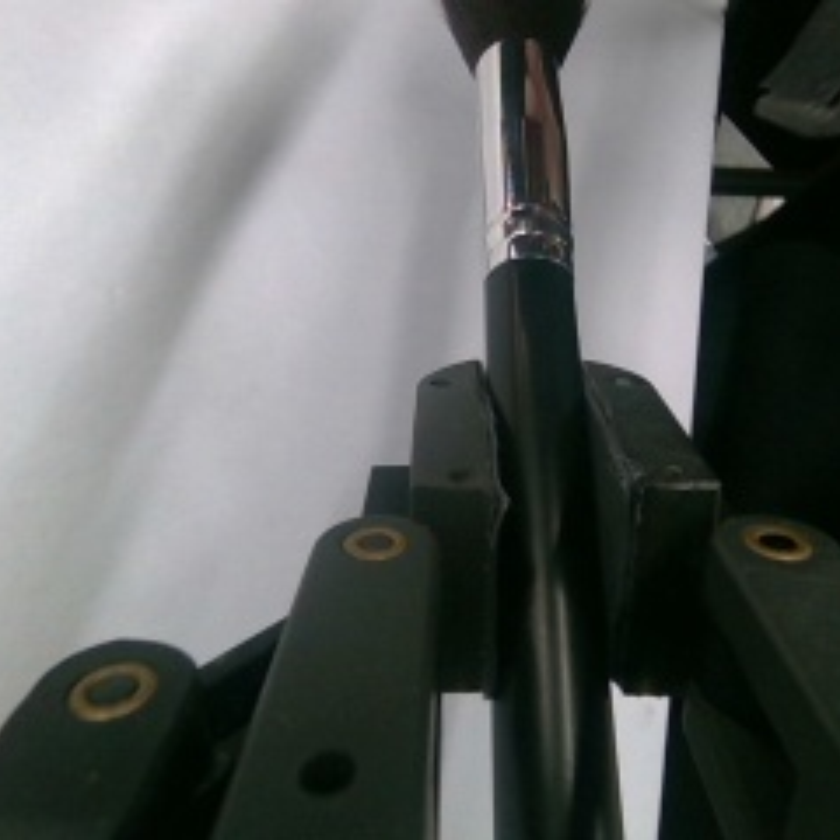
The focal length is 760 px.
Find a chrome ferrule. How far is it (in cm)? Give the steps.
Location: (526, 169)
Endpoints: (485, 158), (566, 153)
Apparent size = √((566 - 485)² + (158 - 153)²) = 81 px
Physical size ≈ 1.1 cm
Depth = focal length · physical size / apparent size = 760 · 1.1 / 81 = 10.3 cm
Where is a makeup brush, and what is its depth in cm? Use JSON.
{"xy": [558, 799], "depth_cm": 7.5}
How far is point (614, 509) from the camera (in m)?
0.079
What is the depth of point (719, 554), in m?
0.069
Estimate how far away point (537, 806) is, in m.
0.075
